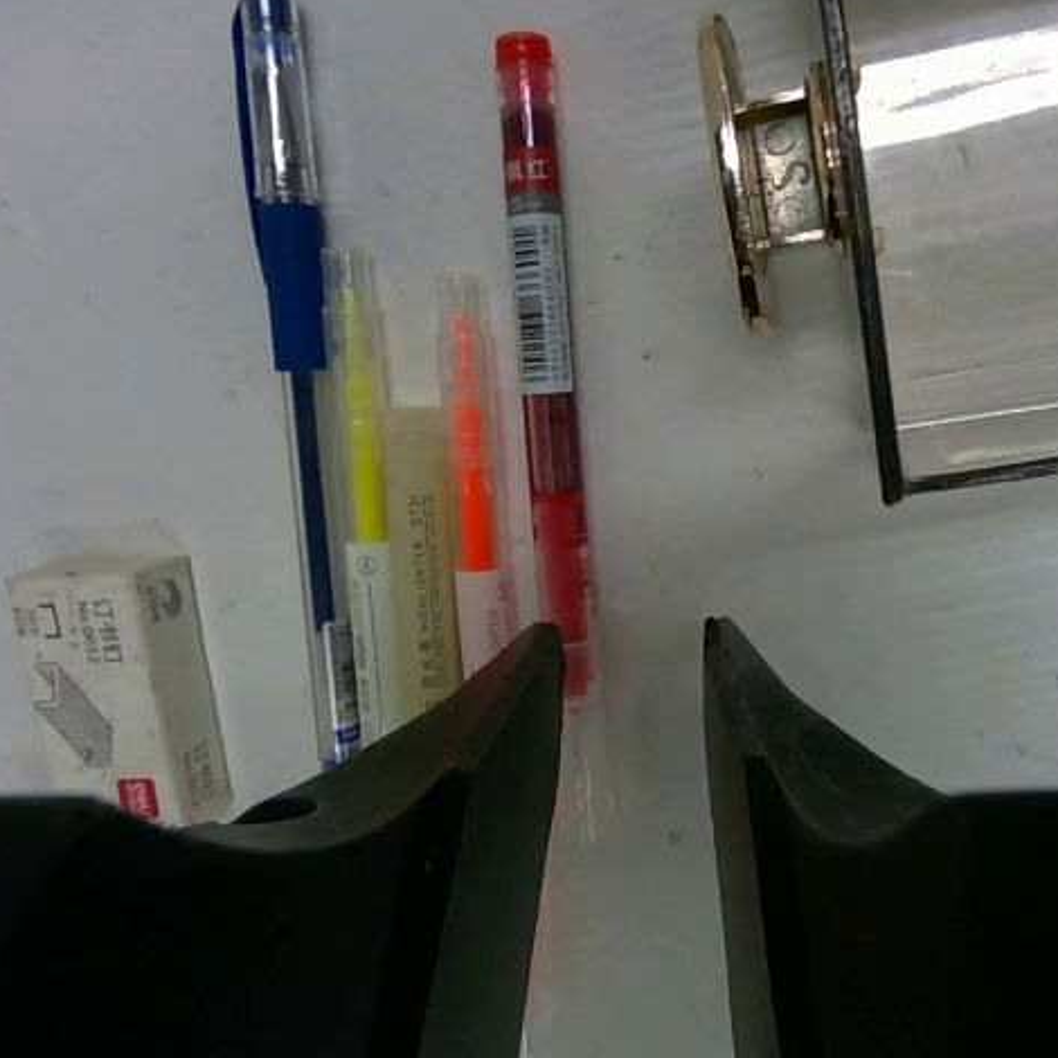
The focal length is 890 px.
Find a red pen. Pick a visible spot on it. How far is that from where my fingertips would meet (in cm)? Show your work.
Where the fingertips would meet: at (632, 639), depth ≈ 14.9 cm
Red pen: at (521, 55), depth ≈ 14.5 cm
Ahead = object depth - fingertip depth = 14.5 - 14.9 = -0.4 cm
Right of the fingertips ≈ -1.8 cm
Down from the fingertips ≈ -9.6 cm
Total distance = √(ahead² + right² + down²) = √((-0.4)² + (-1.8)² + (-9.6)²) = 9.8 cm
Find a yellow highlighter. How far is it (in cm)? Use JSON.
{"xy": [347, 269], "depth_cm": 16.1}
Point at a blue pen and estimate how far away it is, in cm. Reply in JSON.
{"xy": [278, 136], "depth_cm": 15.3}
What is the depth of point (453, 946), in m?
0.07
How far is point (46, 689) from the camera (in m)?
0.17
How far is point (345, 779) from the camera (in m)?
0.08
